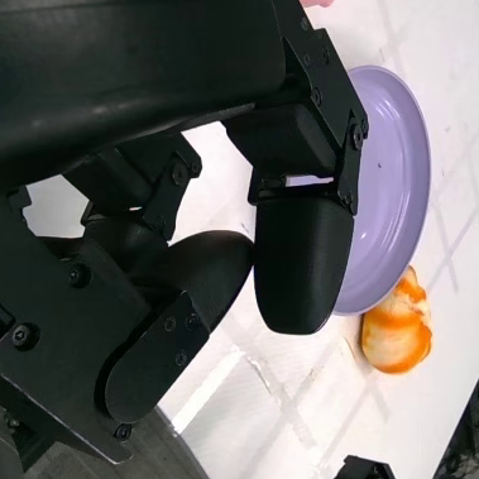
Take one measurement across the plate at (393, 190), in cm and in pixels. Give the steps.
Actual span ≈ 19.3 cm
Opposite edges: (378, 301), (393, 73)
Span in pixels = √((393 − 378)² + (301 − 73)²) = 228 px
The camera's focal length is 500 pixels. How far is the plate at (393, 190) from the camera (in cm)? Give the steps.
Depth = focal length × actual span / span in pixels = 500 × 19.3 / 228 = 42.3 cm
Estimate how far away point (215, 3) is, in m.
0.08
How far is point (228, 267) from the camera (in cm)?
12.0
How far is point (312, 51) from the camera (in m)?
0.12
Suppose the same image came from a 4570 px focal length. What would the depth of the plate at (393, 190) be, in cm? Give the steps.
Depth = focal length × actual span / span in pixels = 4570 × 19.3 / 228 = 386.8 cm
